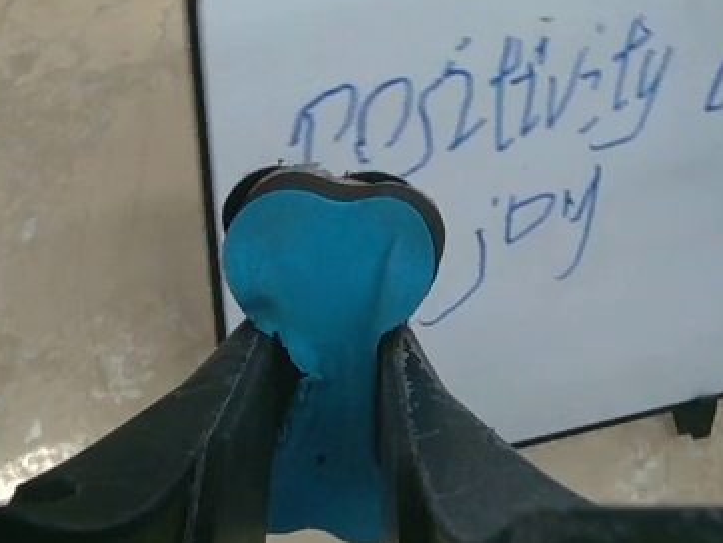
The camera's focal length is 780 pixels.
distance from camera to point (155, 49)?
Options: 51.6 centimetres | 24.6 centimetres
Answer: 51.6 centimetres
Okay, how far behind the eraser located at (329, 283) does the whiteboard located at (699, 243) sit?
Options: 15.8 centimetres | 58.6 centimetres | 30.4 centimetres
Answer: 30.4 centimetres
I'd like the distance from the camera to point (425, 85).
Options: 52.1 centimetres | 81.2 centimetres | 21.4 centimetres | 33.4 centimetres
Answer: 33.4 centimetres
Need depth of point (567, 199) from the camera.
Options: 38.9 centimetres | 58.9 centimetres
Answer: 38.9 centimetres
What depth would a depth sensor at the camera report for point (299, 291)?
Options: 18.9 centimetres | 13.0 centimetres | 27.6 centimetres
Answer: 13.0 centimetres
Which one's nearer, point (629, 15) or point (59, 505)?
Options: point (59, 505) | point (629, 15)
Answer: point (59, 505)
